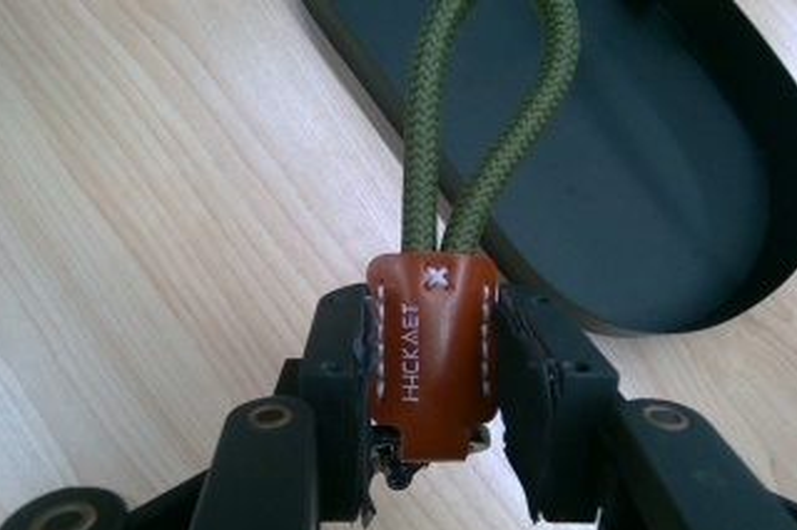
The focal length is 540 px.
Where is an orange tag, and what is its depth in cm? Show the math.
Pixel: (434, 289)
Edge pixels: (432, 255), (432, 459)
Apparent size = 459 - 255 = 204 px
Real size ≈ 3.6 cm
Distance from the camera = focal length * real size / apparent size = 540 * 3.6 / 204 = 9.5 cm
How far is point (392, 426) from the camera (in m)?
0.098
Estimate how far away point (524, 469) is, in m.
0.086
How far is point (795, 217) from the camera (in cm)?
24.2
